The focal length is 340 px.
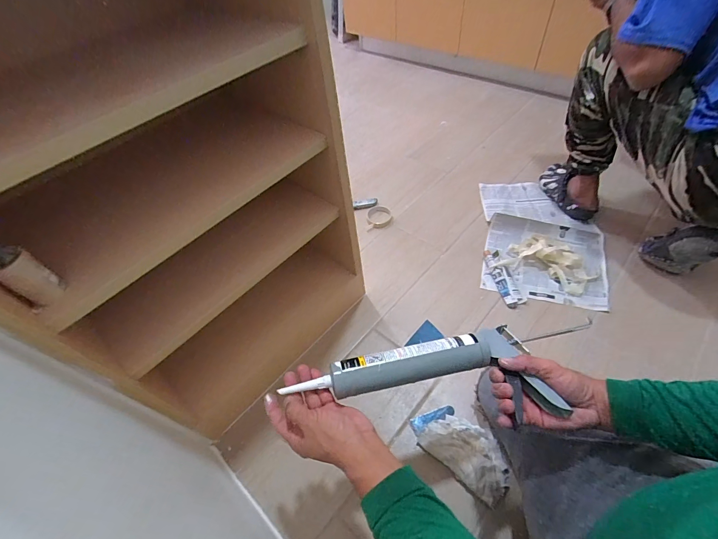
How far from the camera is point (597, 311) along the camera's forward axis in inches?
32.48

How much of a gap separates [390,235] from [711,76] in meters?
0.736

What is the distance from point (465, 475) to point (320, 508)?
27.9 cm

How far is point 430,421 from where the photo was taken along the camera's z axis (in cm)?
69.0

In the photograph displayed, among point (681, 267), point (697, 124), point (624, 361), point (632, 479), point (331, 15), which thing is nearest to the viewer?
point (632, 479)

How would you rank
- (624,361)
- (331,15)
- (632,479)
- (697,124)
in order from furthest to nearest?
1. (331,15)
2. (624,361)
3. (697,124)
4. (632,479)

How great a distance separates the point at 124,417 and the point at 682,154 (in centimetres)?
105.5

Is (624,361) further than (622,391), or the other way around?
(624,361)

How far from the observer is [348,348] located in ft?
2.672

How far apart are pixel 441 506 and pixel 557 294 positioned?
2.280 ft

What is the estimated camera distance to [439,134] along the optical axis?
144.4 cm

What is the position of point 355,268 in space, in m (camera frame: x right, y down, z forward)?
(-0.008, -0.003, 0.838)

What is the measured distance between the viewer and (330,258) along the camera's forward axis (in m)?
0.796

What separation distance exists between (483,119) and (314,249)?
1.124 meters

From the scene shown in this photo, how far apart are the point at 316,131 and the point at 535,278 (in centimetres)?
69.4

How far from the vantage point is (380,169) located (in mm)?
1248

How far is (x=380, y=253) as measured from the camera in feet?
3.257

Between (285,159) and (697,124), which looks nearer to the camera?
(285,159)

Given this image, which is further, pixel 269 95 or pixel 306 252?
pixel 306 252

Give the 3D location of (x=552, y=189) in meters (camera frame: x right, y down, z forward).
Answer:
(0.621, -0.256, 1.085)

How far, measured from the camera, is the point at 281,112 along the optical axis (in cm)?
50.0

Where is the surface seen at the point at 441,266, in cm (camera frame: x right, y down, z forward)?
(23.6, -0.8, 95.9)

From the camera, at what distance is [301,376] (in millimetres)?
478
